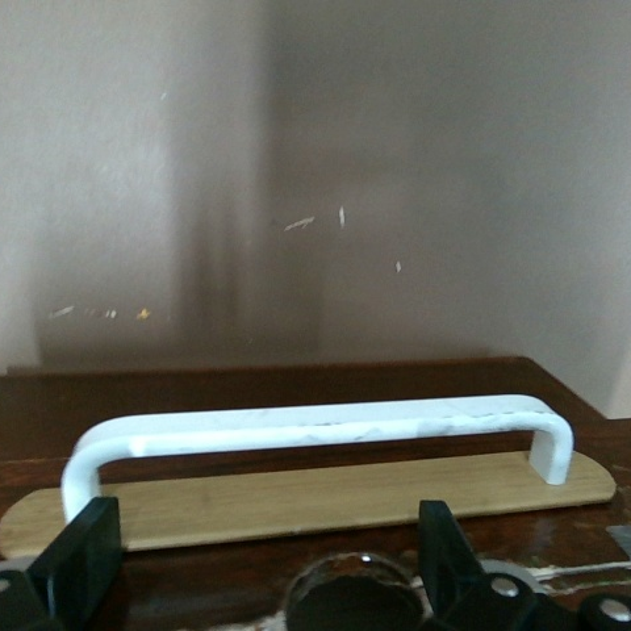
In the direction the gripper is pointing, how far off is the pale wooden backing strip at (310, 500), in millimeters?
11

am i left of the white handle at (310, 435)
yes

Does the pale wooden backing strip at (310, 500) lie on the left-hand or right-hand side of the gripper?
right

